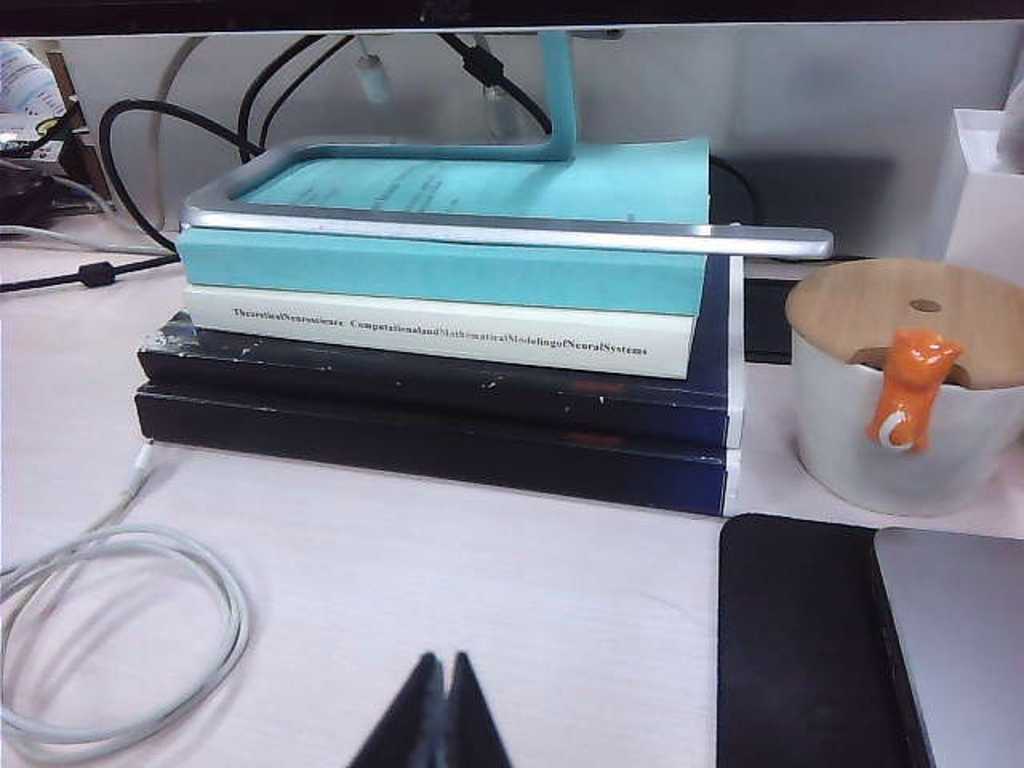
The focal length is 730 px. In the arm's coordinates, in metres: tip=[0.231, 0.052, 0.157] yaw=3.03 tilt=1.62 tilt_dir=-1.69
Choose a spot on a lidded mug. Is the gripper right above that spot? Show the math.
Lidded mug: at (904, 386)
Where the gripper would land: below the picture
Gap right in the picture ≈ 0.140 m
Gap up in the picture ≈ 0.166 m
Picture right, in the arm's axes = (cos(yaw), sin(yaw)) = (cos(3.03), sin(3.03)) = (-0.994, 0.111)
Picture up, in the arm's axes = (-sin(yaw), cos(yaw)) = (-0.111, -0.994)
Move = gap right × picture right + gap up × picture up = 0.140 × (-0.994, 0.111) + 0.166 × (-0.111, -0.994) = (-0.158, -0.149) m
Target = tip + move = (0.231, 0.052) + (-0.158, -0.149) = (0.073, -0.097) m
Length of the move = √((-0.158)² + (-0.149)²) = 0.217 m
Lined up (within 0.02 m)? 0.217 ≥ 0.02, so no
